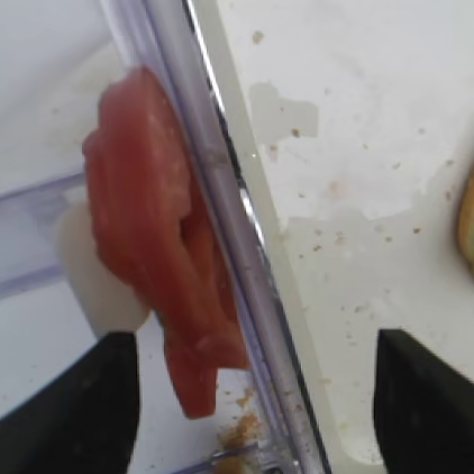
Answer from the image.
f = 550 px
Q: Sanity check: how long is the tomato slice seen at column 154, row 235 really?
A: 9.5 cm
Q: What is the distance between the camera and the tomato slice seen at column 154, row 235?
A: 13.0 cm
